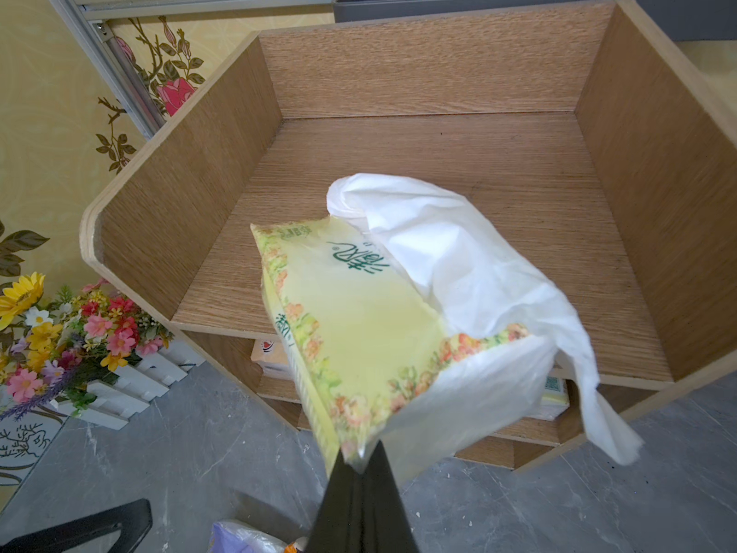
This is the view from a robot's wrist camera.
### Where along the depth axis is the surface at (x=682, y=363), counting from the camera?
16.2 centimeters

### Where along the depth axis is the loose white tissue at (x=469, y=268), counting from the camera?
11.0 centimeters

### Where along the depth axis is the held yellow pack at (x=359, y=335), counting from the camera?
10.2 centimeters

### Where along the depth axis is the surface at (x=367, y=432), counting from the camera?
8.0 centimeters

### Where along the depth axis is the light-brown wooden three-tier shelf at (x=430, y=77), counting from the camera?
30.3 centimeters

